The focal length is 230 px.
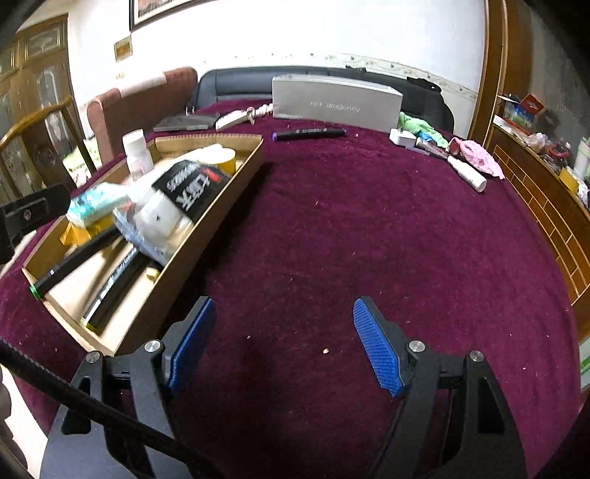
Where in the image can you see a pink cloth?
[475,156]

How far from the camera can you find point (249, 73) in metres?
1.211

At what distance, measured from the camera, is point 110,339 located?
0.408 feet

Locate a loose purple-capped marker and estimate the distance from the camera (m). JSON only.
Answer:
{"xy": [309, 133], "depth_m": 0.369}

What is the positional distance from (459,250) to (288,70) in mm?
1515

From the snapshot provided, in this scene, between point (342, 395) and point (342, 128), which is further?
point (342, 128)

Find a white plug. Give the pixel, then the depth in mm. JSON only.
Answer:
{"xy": [402, 138], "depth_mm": 367}

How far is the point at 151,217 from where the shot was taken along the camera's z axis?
14.6 cm

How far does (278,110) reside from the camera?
0.450 m

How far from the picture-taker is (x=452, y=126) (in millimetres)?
1068

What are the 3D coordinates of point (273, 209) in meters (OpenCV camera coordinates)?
(-0.011, -0.033, 0.232)

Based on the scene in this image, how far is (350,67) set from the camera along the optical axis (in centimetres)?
115.5

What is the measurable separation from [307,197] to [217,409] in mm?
219

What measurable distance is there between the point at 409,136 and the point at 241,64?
5.246ft

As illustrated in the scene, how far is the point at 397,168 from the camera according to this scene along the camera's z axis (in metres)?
0.308

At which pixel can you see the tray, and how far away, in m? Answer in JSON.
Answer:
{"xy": [206, 228], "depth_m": 0.182}

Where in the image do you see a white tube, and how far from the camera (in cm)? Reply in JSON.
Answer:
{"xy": [466, 175], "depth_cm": 29.4}

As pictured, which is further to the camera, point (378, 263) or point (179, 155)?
point (179, 155)

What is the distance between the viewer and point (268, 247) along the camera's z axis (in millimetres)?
196

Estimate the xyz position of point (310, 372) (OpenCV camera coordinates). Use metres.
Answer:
(0.016, 0.081, 0.124)

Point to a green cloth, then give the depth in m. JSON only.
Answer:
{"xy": [416, 125], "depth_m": 0.437}

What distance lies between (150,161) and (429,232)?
0.343 m

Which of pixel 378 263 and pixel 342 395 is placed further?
pixel 378 263
